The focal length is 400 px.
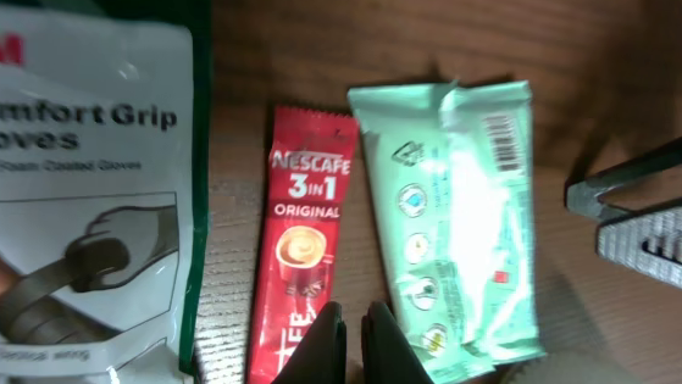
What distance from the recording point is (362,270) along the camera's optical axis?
0.570ft

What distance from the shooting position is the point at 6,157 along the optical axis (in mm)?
99

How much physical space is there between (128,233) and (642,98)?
275mm

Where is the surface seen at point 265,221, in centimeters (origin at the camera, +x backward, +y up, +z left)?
(-15.3, -1.1, 2.9)

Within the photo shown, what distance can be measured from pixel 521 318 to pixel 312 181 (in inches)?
4.62

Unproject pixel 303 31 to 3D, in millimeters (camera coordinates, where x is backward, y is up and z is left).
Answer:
(-145, 60, 14)

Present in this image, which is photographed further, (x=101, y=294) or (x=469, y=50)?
(x=469, y=50)

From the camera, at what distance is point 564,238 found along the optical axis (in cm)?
22.2

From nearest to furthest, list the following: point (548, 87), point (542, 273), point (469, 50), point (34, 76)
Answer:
point (34, 76)
point (469, 50)
point (548, 87)
point (542, 273)

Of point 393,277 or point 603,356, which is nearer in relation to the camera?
point 393,277

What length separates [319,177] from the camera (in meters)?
0.148

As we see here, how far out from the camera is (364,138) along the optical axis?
15.5 cm

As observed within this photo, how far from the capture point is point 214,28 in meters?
0.134

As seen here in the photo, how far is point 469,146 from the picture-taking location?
0.154 m

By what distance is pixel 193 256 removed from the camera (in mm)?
125

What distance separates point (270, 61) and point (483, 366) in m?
0.161

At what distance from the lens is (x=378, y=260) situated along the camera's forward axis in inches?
6.93

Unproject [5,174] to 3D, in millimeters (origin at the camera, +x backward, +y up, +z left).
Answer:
(-100, 4, 83)

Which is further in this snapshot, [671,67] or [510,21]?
[671,67]

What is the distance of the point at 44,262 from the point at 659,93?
312 mm

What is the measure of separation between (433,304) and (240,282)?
7.6 cm

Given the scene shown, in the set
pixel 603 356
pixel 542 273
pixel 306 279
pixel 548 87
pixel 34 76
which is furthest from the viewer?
pixel 603 356

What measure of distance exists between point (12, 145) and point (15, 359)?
0.056 metres
